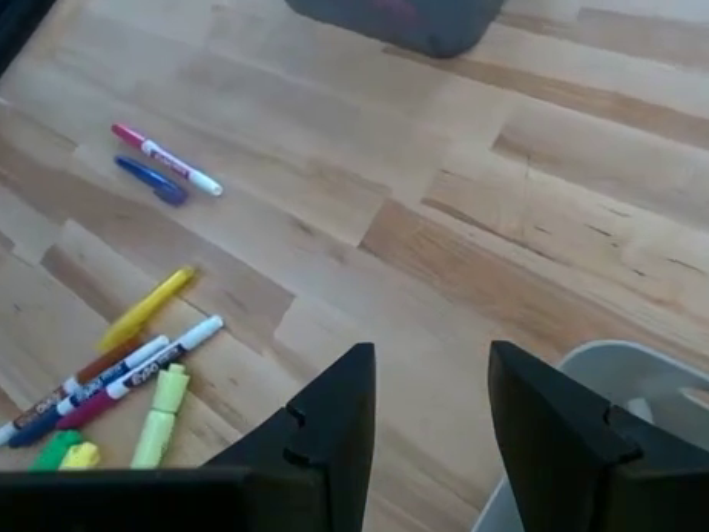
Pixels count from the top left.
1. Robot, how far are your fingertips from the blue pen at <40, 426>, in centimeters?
34.9cm
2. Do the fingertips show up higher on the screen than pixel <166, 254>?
no
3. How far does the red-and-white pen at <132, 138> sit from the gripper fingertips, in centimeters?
38.5cm
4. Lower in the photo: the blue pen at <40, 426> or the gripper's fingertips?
the blue pen at <40, 426>
